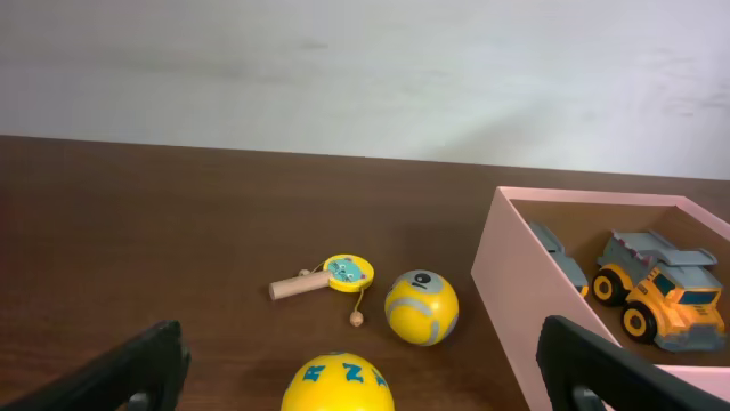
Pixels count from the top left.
camera to the lettered ball seen at [422, 303] distance pls
[1] 27.3 cm
[2] 14.0 cm
1
is the yellow toy truck more right than the gripper fingers
[1] Yes
[2] No
1
I need to line up with the wooden stick. How far sideways?
[1] left: 6.3 cm
[2] right: 6.3 cm
1
How far must I translate sideways so my jaws align with the lettered ball seen at [422, 303]?
[1] right: 4.2 cm
[2] left: 4.2 cm
1
